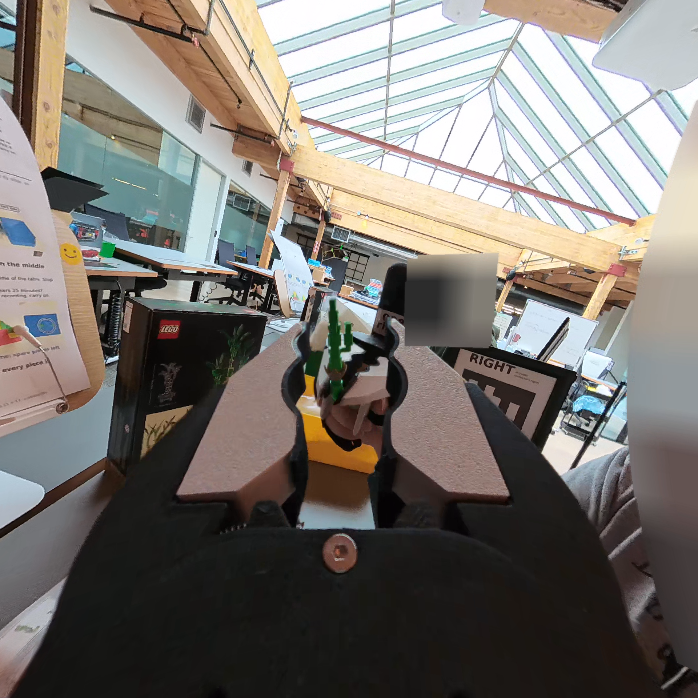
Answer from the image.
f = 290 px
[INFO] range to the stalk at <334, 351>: 0.168 metres.
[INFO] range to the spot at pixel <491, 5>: 1.794 metres.
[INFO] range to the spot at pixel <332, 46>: 4.811 metres.
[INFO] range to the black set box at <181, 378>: 0.407 metres.
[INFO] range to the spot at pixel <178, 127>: 4.880 metres.
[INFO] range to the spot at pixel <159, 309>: 0.352 metres.
